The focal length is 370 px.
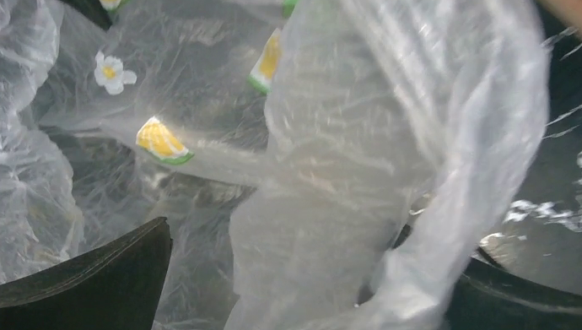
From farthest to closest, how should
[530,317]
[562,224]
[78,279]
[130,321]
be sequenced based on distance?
1. [562,224]
2. [130,321]
3. [78,279]
4. [530,317]

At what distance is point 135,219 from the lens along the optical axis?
0.362 meters

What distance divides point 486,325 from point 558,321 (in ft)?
0.067

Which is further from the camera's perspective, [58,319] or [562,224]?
[562,224]

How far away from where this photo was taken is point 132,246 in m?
0.107

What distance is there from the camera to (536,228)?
313 mm

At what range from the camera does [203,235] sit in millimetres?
362

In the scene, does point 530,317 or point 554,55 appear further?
point 554,55

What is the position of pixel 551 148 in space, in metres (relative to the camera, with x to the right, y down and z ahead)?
(0.222, -0.014, 0.318)

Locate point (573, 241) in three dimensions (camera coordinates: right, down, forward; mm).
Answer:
(234, 64, 306)

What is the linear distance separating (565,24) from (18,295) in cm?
41.7

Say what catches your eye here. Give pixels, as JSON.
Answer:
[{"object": "bag", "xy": [342, 224]}]

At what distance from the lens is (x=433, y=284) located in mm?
100

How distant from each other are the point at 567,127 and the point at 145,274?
353 mm

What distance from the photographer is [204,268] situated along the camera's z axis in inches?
14.24

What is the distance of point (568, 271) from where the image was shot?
0.304m

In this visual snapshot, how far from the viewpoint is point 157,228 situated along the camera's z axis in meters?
0.130

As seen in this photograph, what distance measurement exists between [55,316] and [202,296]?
0.312 m
